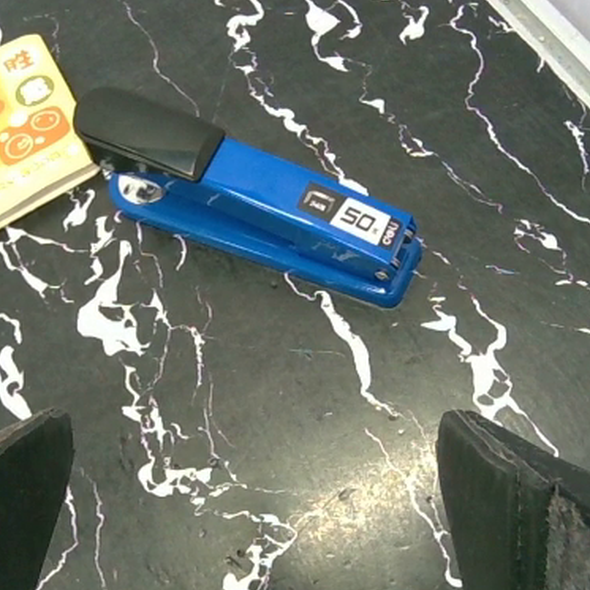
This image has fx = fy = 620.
Input: How far into the scene is the notebook, counting from the camera? In metres, please. A rough figure will do. Leave out the unit.
Output: 0.32
Input: What's the fingertip-to-target distance if the target is the blue stapler? In metres, please. A rough figure will do. Leave out the unit.
Output: 0.12
Input: Operator check: the notebook left or right of TCP?
Output: left
